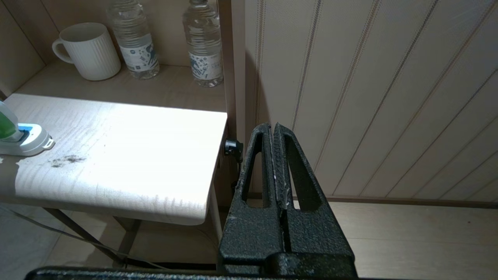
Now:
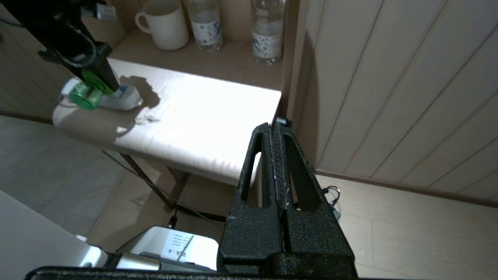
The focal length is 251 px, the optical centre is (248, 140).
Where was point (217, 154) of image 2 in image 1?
[160, 191]
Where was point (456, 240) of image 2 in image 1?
[420, 244]
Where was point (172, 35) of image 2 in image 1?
[99, 63]
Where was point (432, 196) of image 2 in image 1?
[392, 204]
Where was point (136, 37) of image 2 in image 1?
[57, 70]
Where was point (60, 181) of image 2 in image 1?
out of view
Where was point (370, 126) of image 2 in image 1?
[324, 142]
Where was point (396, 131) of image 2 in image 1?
[349, 144]
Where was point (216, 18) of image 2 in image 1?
[148, 41]
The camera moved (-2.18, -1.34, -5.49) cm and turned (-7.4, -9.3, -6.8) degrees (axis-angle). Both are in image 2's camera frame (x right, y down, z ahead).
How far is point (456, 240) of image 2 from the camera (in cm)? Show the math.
Match in image 1: (420, 244)
Lens distortion: small
With the camera's turn undone = (420, 244) rotated by (7.4, 9.3, 6.8) degrees = (463, 242)
Shift in x = 463 - 456 = 7 px, too small to triangulate
Depth ≈ 100.1 cm
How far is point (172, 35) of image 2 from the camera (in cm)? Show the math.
Match in image 1: (99, 63)
Lens distortion: small
With the camera's turn undone = (99, 63) rotated by (7.4, 9.3, 6.8) degrees = (155, 19)
Shift in x = 155 - 172 = -17 px
Pixels from centre = 155 - 248 = -93 px
Depth = (focal length × move right - pixels from centre × move ahead) / shift = (251 × (-2.18) - (-93) × (-5.49)) / (-17) = (-547.18 - 510.57) / (-17) = -1057.75 / (-17) = 62.2 cm
